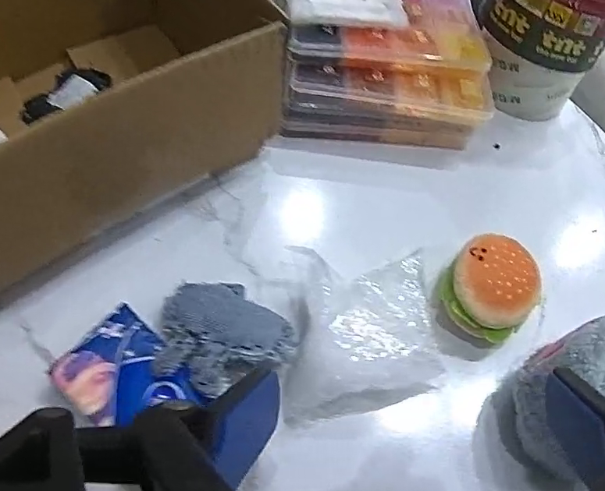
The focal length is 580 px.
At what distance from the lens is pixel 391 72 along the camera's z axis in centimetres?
34.8

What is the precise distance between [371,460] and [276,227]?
0.138 meters

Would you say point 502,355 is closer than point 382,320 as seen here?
No

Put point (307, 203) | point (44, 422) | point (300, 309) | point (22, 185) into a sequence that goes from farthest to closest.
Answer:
point (307, 203) > point (300, 309) > point (22, 185) > point (44, 422)

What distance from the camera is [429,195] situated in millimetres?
356

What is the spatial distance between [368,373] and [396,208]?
120 mm

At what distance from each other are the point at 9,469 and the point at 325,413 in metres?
0.206

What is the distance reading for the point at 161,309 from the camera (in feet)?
0.959

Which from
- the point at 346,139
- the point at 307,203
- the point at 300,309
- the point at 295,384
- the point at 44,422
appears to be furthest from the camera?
the point at 346,139

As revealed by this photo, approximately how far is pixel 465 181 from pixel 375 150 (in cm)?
6.3

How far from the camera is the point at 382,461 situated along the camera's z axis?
261mm

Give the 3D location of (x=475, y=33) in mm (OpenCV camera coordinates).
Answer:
(112, -144, 359)

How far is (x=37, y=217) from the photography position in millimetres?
250

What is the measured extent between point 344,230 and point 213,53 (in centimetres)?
13.0

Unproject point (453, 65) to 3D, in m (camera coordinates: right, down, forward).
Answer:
(0.092, -0.114, 0.343)

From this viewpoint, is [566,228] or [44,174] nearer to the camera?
[44,174]

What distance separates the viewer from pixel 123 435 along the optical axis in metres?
0.093

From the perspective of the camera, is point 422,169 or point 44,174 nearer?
point 44,174

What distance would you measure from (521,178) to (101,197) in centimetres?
26.9

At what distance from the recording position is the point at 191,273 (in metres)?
0.307

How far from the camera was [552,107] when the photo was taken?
1.318 ft

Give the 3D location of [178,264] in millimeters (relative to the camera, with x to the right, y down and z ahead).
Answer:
(-67, 10, 308)

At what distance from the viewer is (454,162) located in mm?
374
